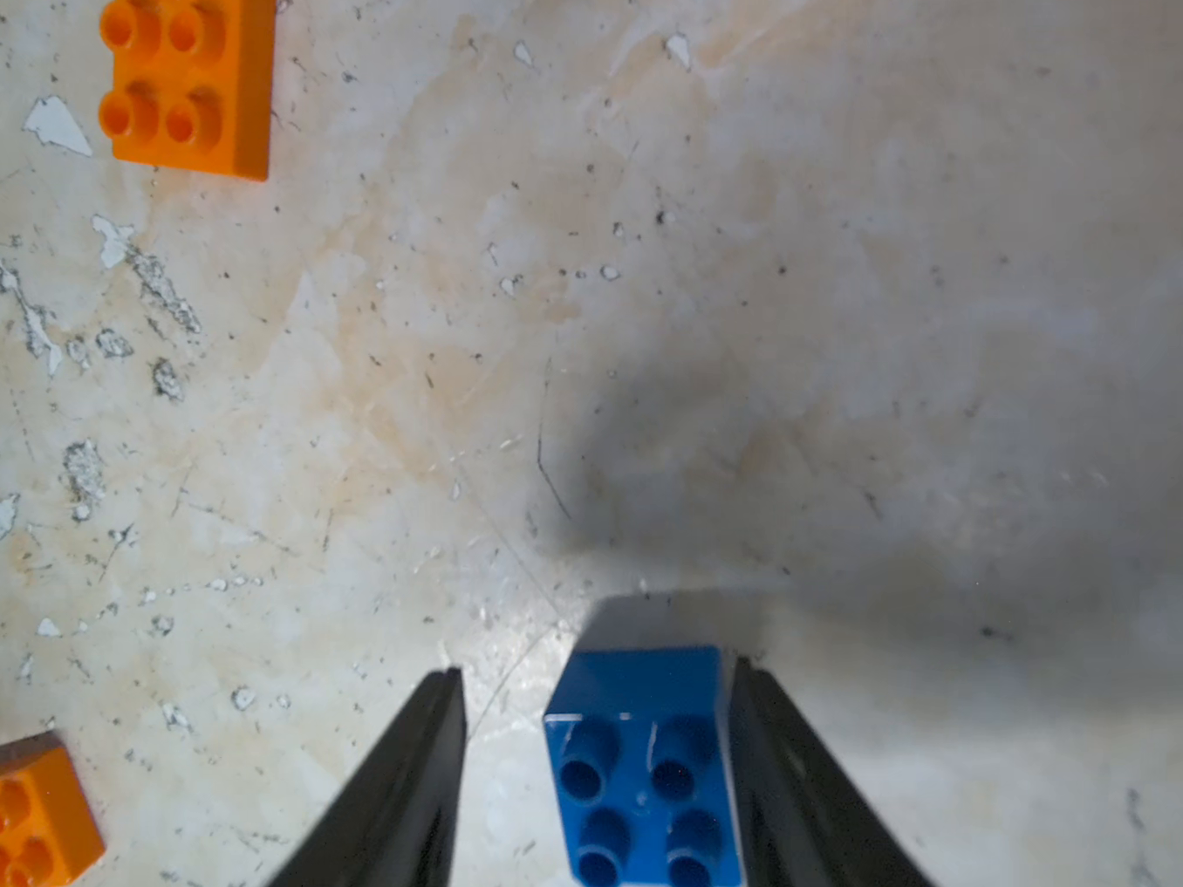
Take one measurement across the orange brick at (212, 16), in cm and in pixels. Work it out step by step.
Real size ≈ 3.3 cm
Endpoints: (104, 11), (274, 19)
Apparent size = √((274 − 104)² + (19 − 11)²) = 170 px
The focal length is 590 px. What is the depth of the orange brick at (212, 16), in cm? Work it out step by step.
Distance = focal length × real size / apparent size = 590 × 3.3 / 170 = 11.5 cm
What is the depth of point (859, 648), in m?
0.111
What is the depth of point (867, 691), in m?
0.111
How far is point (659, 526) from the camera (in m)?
0.116
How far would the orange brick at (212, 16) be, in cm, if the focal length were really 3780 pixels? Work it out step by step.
Distance = focal length × real size / apparent size = 3780 × 3.3 / 170 = 73.4 cm
